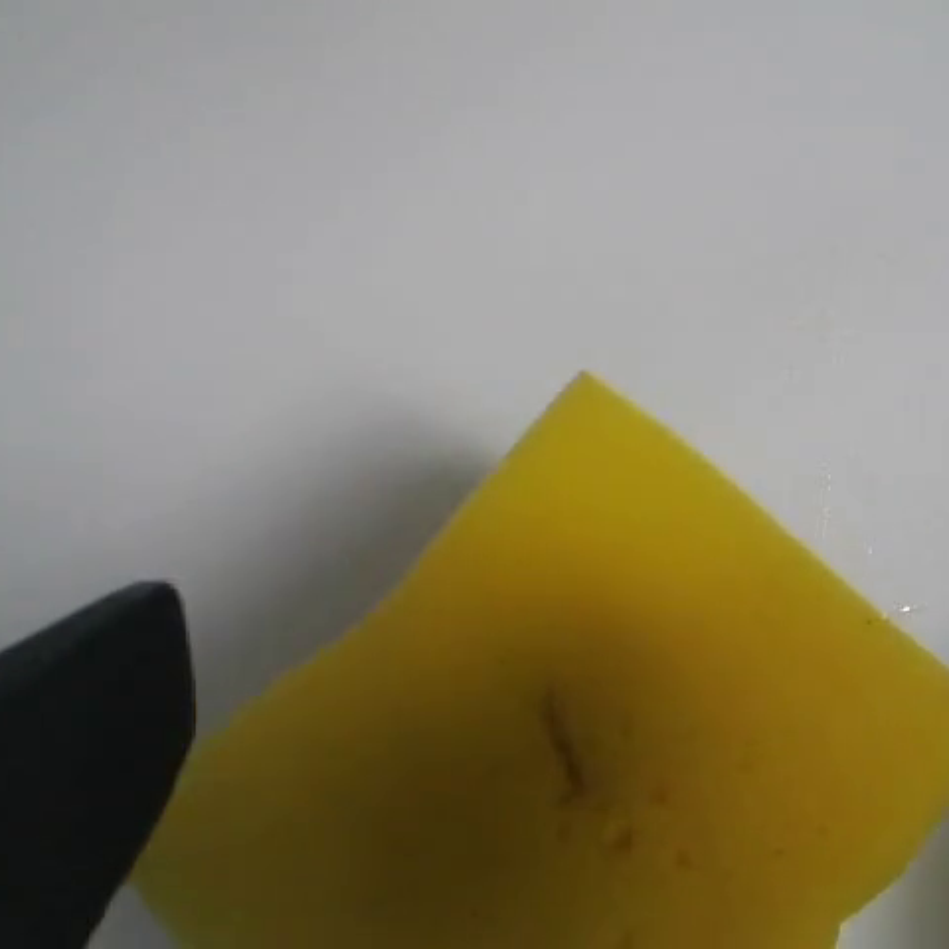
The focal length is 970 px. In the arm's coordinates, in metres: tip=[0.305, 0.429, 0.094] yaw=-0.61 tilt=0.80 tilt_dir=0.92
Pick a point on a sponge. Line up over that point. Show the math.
Sponge: pixel (598, 653)
Where the gripper would land: (566, 752)
Error right in the image ≈ 0.005 m
Error up in the image ≈ 0.016 m
Image right, in the arm's axes = (cos(yaw), sin(yaw)) = (cos(-0.61), sin(-0.61)) = (0.820, -0.573)
Image up, in the arm's axes = (-sin(yaw), cos(yaw)) = (0.573, 0.820)
Move = error right · image right + error up · image up = 0.005 · (0.820, -0.573) + 0.016 · (0.573, 0.820) = (0.013, 0.010) m
Goal = tip + move = (0.305, 0.429) + (0.013, 0.010) = (0.318, 0.439) m
Length of the move = √(0.013² + 0.010²) = 0.016 m
Lined up already (within 0.02 m)? 0.016 < 0.02, so yes
